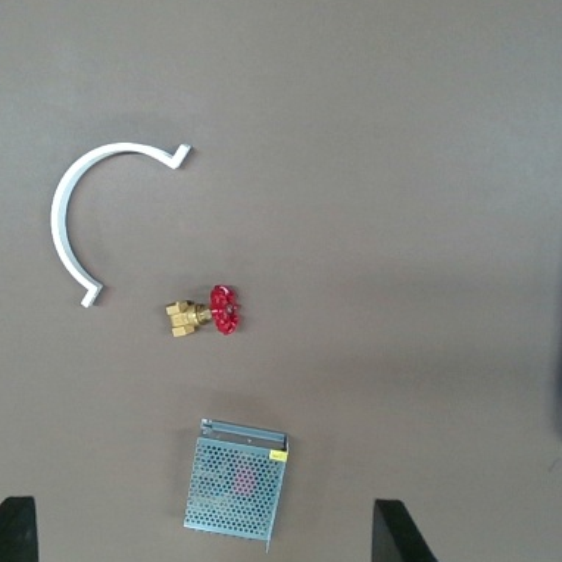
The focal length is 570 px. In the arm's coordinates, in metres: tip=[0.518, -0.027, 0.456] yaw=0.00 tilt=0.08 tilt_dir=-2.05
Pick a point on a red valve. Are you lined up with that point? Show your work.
Red valve: at (224, 300)
Spot straight below the gripper: (245, 306)
Gap right in the picture ≈ -0.021 m
Gap up in the picture ≈ 0.012 m
Picture right, in the arm's axes = (cos(yaw), sin(yaw)) = (cos(0.00), sin(0.00)) = (1.000, 0.000)
Picture up, in the arm's axes = (-sin(yaw), cos(yaw)) = (0.000, 1.000)
Move = gap right * picture right + gap up * picture up = -0.021 * (1.000, 0.000) + 0.012 * (0.000, 1.000) = (-0.021, 0.012) m
Target = tip + move = (0.518, -0.027) + (-0.021, 0.012) = (0.497, -0.015) m
Distance to move = sqrt((-0.021)^2 + 0.012^2) = 0.024 m
Lined up (within 0.02 m)? 0.024 >= 0.02, so no
